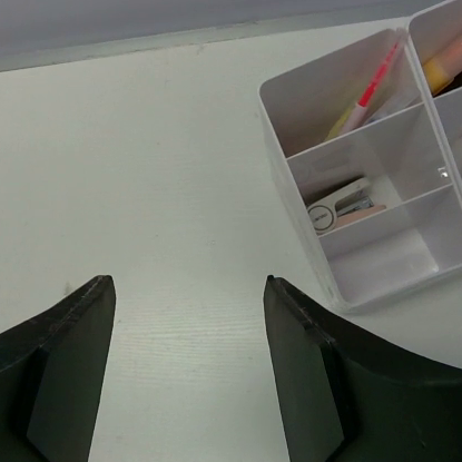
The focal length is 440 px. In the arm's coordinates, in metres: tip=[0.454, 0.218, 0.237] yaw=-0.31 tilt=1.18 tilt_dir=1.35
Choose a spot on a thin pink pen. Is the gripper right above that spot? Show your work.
Thin pink pen: pixel (369, 88)
Spot straight below the gripper: (247, 334)
Offset right in the picture: about 0.097 m
Offset up in the picture: about 0.151 m
Picture right, in the arm's axes = (cos(yaw), sin(yaw)) = (cos(-0.31), sin(-0.31)) = (0.952, -0.305)
Picture up, in the arm's axes = (-sin(yaw), cos(yaw)) = (0.305, 0.952)
Move = offset right * picture right + offset up * picture up = 0.097 * (0.952, -0.305) + 0.151 * (0.305, 0.952) = (0.138, 0.114) m
New position = tip + move = (0.454, 0.218) + (0.138, 0.114) = (0.592, 0.332) m
Length of the move = sqrt(0.138^2 + 0.114^2) = 0.179 m
Lined up (within 0.02 m)? 0.179 >= 0.02, so no
